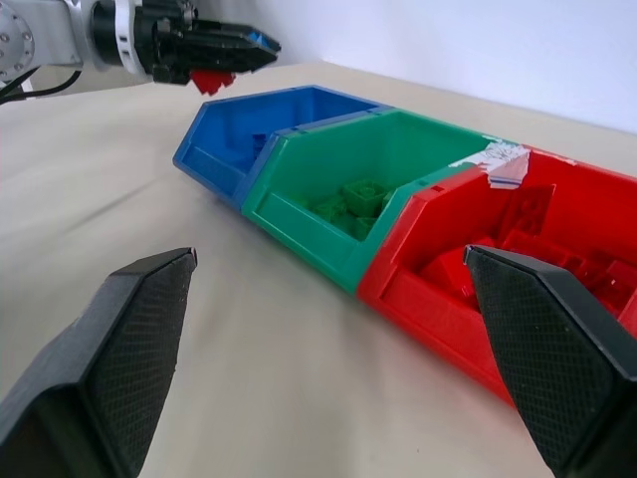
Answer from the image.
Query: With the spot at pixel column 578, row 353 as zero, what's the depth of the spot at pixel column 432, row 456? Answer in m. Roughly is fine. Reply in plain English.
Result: It's 0.11 m farther away.
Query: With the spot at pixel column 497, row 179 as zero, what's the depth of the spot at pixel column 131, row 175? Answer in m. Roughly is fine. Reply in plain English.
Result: It's 0.15 m farther away.
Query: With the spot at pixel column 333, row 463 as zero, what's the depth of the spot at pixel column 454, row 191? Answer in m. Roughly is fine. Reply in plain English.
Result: It's 0.06 m farther away.
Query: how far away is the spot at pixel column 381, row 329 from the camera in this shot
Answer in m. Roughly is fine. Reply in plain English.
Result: Close to 0.23 m.
